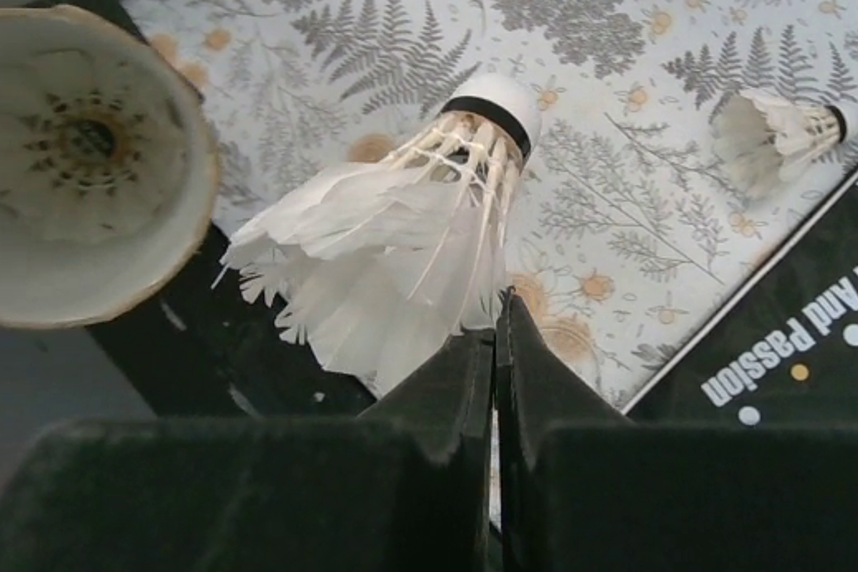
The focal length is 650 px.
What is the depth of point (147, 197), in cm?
15.6
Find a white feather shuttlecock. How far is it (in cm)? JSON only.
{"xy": [382, 252], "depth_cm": 14.0}
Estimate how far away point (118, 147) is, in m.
0.154
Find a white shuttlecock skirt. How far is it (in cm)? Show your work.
Position in the image: (96, 169)
Edge pixels: (95, 17), (95, 321)
Span in the image = 321 - 17 = 304 px
Real span ≈ 6.5 cm
Distance from the camera = focal length × real span / span in the image = 650 × 6.5 / 304 = 13.9 cm
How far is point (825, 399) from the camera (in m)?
0.363
